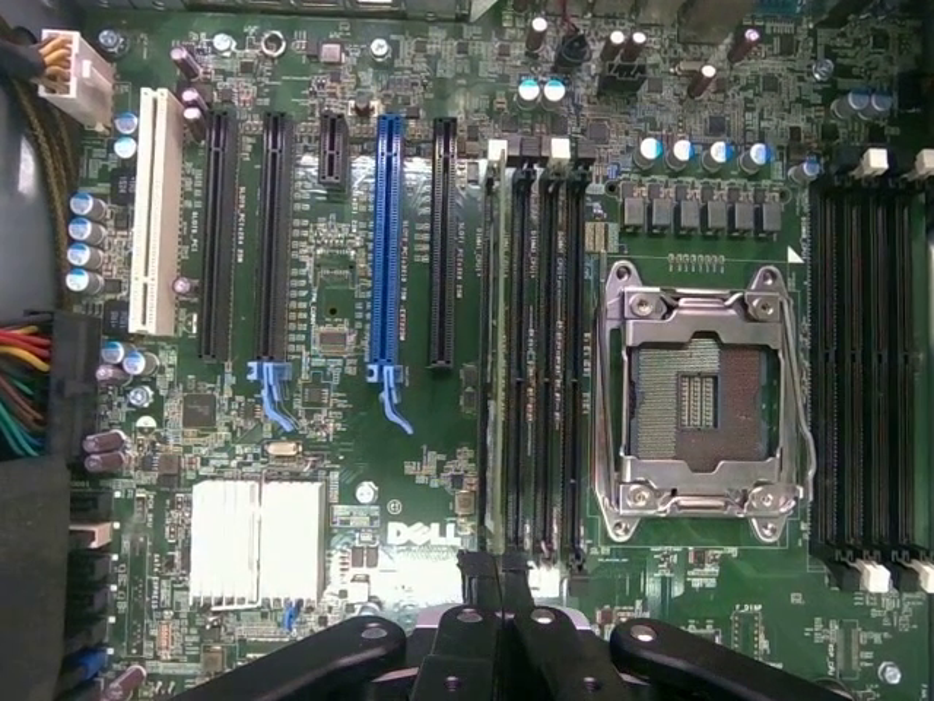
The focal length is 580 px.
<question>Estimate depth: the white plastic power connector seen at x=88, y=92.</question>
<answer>0.196 m from the camera.</answer>
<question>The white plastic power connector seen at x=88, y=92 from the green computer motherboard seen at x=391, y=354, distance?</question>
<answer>~0.138 m</answer>
